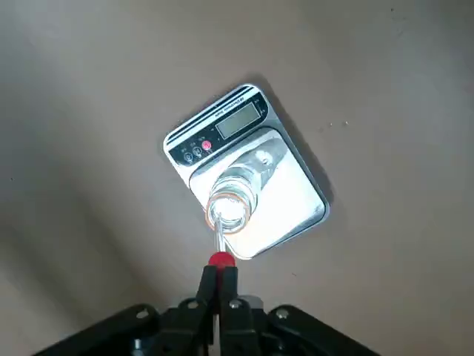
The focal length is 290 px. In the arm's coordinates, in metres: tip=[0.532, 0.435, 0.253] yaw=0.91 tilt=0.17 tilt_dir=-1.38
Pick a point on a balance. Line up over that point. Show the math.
Balance: pixel (238, 139)
Spot straight below the gripper: (241, 211)
Offset right in the picture ≈ -0.017 m
Offset up in the picture ≈ 0.053 m
Picture right, in the arm's axes = (cos(yaw), sin(yaw)) = (cos(0.91), sin(0.91)) = (0.614, 0.790)
Picture up, in the arm's axes = (-sin(yaw), cos(yaw)) = (-0.790, 0.614)
Move = offset right × picture right + offset up × picture up = -0.017 × (0.614, 0.790) + 0.053 × (-0.790, 0.614) = (-0.052, 0.019) m
Target = tip + move = (0.532, 0.435) + (-0.052, 0.019) = (0.480, 0.454) m
Length of the move = √((-0.052)² + 0.019²) = 0.055 m
Lined up before the move (within 0.02 m)? 0.055 ≥ 0.02, so no
